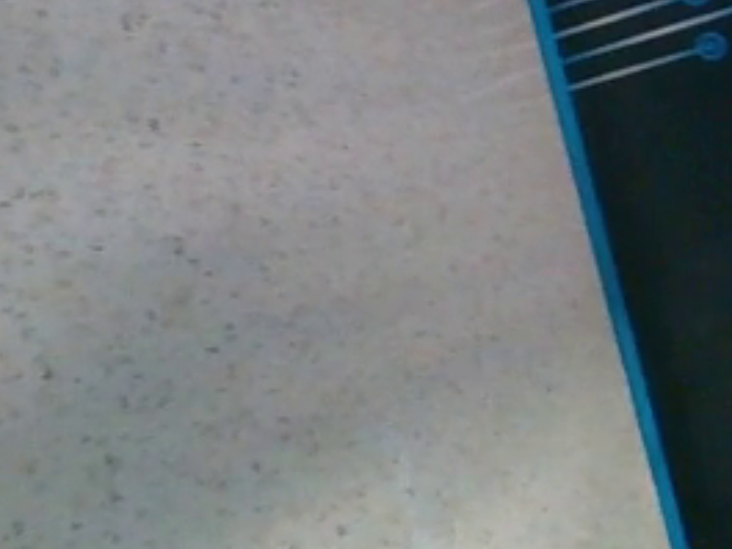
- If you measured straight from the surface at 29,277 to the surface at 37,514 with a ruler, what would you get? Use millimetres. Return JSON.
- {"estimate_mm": 55}
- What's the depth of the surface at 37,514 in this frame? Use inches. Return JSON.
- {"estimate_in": 9.9}
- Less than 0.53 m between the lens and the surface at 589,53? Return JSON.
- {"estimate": false}
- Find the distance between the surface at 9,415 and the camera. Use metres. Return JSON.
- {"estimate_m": 0.251}
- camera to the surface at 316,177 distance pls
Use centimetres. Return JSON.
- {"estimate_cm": 39.1}
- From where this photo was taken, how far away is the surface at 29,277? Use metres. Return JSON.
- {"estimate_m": 0.263}
